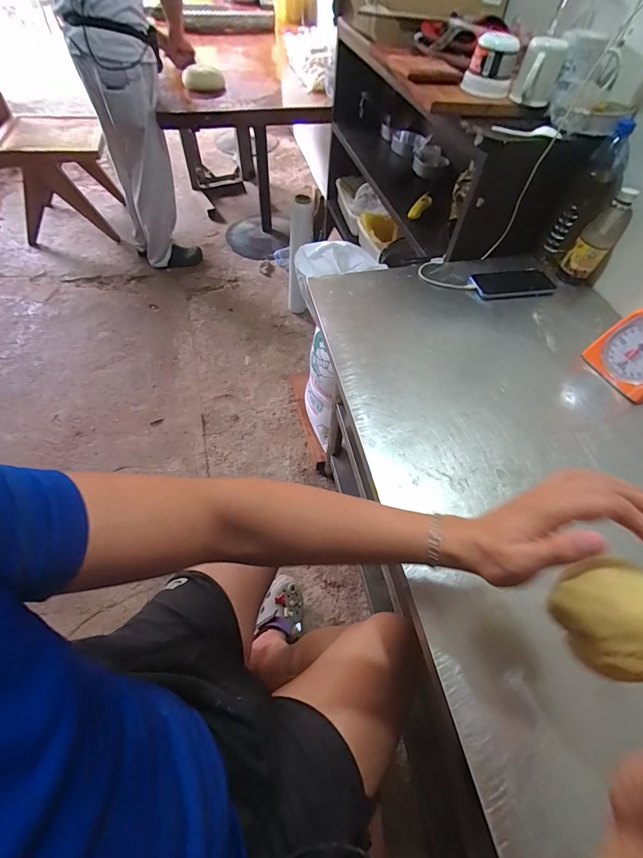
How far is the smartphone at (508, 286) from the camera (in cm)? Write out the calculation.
Opposite edges: (474, 289), (553, 281)
Real size across the view ~ 16.4 cm
Size in pixels = sqrt((553 - 474)**2 + (289 - 281)**2) = 79 px
Focal length ~ 380 px
Distance from the camera = focal length * real size / size in pixels = 380 * 16.4 / 79 = 78.9 cm
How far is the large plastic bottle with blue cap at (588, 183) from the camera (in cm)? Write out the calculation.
Opposite edges: (636, 123), (545, 261)
Real size across the view ~ 32.1 cm
Size in pixels = sqrt((636 - 545)**2 + (261 - 123)**2) = 165 px
Distance from the camera = focal length * real size / size in pixels = 380 * 32.1 / 165 = 73.9 cm
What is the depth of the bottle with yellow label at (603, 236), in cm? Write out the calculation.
Opposite edges: (635, 189), (566, 282)
Real size across the view ~ 22.6 cm
Size in pixels = sqrt((635 - 566)**2 + (282 - 189)**2) = 116 px
Distance from the camera = focal length * real size / size in pixels = 380 * 22.6 / 116 = 74.0 cm
